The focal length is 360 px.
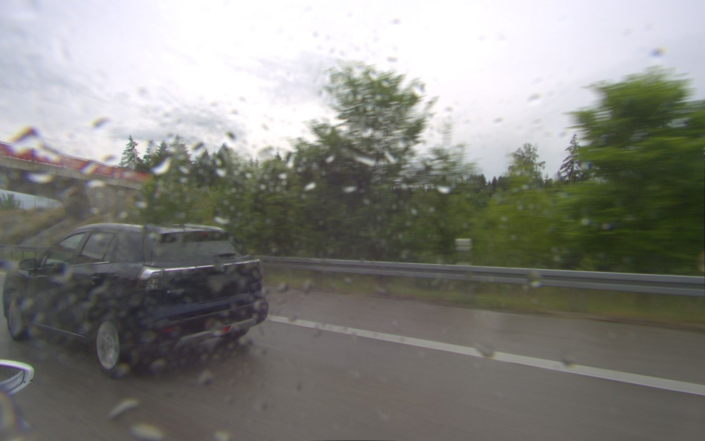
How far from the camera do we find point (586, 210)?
9218 millimetres

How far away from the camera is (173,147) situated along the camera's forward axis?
19703 mm

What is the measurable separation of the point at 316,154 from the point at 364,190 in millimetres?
2222

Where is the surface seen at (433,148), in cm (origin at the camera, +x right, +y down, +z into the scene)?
(260, -245, 1167)

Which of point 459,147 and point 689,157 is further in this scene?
point 459,147

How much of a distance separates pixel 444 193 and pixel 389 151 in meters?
2.26

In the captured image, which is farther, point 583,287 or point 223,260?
point 583,287

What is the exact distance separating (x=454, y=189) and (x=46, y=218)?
4359 cm

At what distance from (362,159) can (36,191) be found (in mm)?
33744

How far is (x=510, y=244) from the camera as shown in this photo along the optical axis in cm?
1131

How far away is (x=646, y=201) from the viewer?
796 centimetres

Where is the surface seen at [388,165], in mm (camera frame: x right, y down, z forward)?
(1278, -2133, 13068)

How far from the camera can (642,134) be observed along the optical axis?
840 centimetres

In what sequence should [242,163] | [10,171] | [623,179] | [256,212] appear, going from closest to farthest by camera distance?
[623,179] < [256,212] < [242,163] < [10,171]

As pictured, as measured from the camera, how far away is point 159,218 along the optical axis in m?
19.2

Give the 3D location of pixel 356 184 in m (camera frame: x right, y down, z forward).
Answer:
(0.11, -1.37, 11.98)

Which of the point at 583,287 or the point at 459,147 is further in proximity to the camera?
the point at 459,147

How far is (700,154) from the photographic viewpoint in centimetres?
814

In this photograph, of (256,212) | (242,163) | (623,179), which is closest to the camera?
(623,179)

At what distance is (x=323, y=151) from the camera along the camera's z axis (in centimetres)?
1129

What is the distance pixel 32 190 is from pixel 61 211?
303 inches

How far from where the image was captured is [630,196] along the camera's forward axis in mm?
8793

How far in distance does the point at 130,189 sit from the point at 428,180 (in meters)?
34.4
